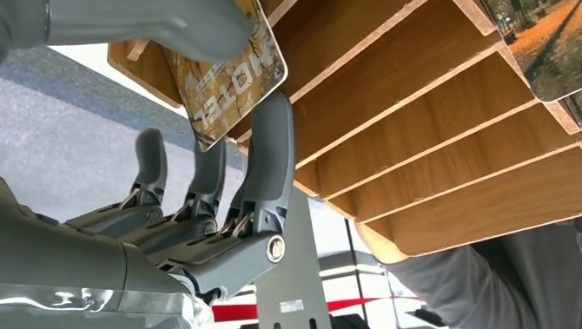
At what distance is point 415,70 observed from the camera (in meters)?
0.146

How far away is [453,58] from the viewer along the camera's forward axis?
5.30 inches

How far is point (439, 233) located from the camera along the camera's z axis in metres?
0.216

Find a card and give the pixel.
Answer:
[234, 81]

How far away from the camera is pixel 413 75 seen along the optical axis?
14.7cm

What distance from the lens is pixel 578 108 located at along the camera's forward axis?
0.139 m

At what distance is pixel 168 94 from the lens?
0.563ft

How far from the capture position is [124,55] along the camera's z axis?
0.160 meters
